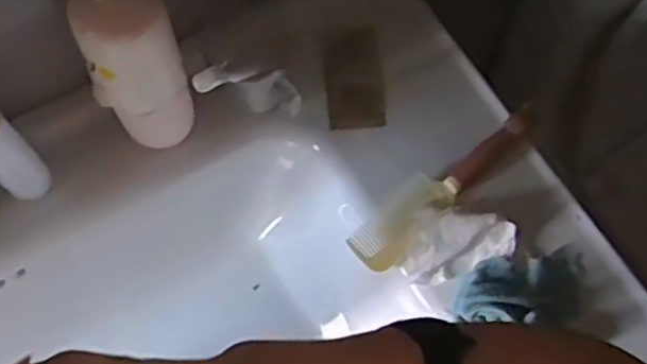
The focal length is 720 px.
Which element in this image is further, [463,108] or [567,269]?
[463,108]

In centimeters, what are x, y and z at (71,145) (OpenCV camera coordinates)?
(-23.8, -3.4, 69.4)

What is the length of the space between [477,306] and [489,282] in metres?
0.04

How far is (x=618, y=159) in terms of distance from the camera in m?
1.01

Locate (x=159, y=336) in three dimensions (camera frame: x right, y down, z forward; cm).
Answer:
(-16.4, 15.6, 72.9)

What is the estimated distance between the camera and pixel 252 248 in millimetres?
731

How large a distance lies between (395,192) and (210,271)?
208 mm

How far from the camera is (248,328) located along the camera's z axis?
29.19 inches

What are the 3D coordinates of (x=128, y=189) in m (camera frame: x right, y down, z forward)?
(-0.191, 0.007, 0.714)

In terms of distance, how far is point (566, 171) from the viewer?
1.09 meters

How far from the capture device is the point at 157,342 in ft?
2.39

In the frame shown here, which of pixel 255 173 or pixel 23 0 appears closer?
pixel 23 0

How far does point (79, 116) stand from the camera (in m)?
0.69

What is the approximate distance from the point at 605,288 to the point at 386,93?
27.8cm

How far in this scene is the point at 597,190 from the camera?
1.07 m

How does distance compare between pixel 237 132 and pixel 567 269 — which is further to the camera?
pixel 237 132

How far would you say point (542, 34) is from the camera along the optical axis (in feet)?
3.11

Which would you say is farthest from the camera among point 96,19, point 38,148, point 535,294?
point 38,148

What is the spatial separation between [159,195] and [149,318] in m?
0.12

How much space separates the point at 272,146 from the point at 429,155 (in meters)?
0.15

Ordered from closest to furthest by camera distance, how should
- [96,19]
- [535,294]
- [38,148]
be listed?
[96,19] → [535,294] → [38,148]

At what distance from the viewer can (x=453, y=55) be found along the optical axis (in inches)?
28.07

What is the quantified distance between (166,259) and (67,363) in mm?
449
